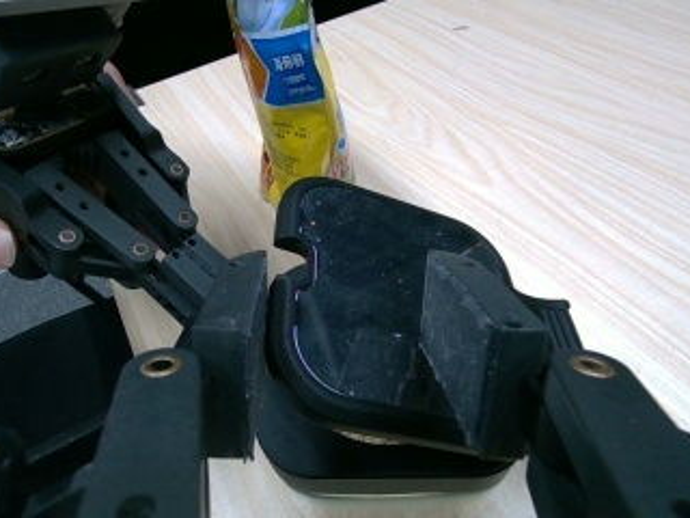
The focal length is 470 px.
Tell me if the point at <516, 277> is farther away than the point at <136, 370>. yes
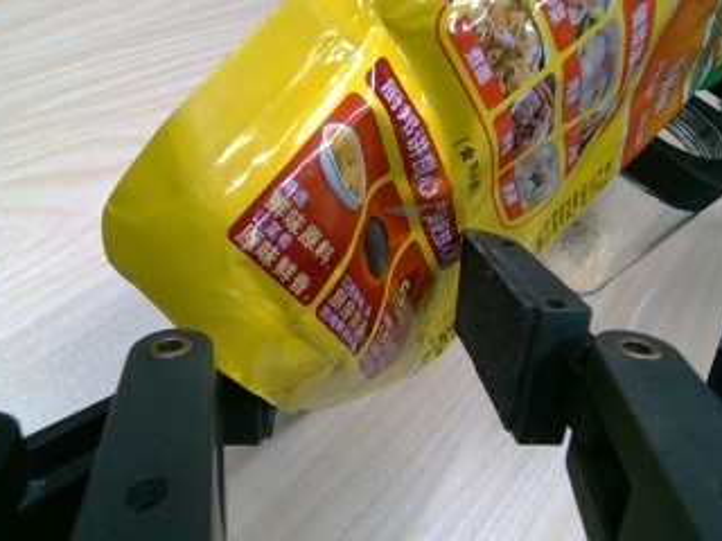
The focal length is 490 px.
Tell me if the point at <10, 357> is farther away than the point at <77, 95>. no
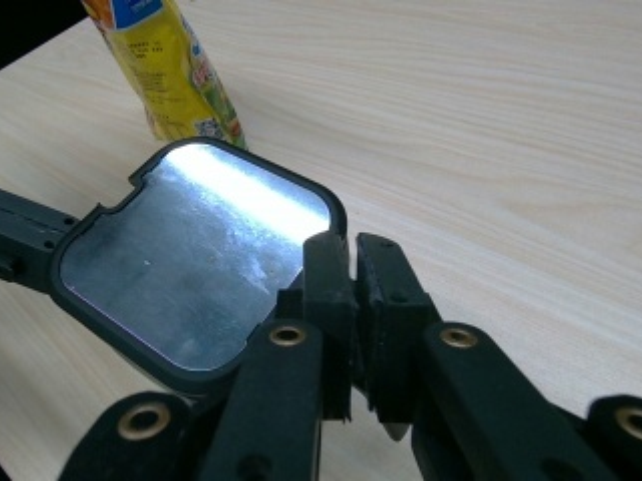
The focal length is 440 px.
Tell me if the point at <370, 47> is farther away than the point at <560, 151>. yes
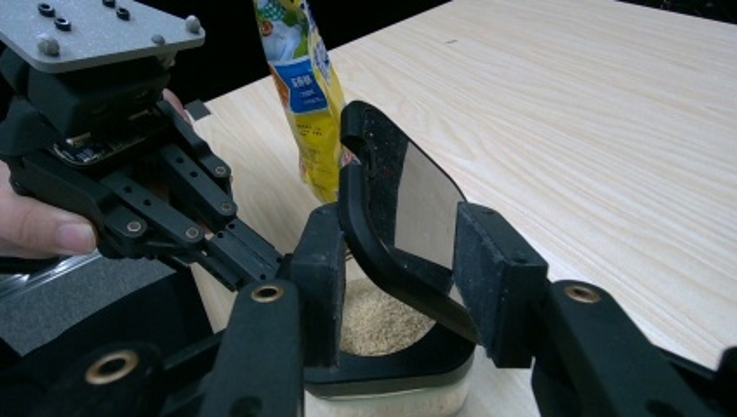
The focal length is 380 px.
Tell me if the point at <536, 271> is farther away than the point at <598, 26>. no
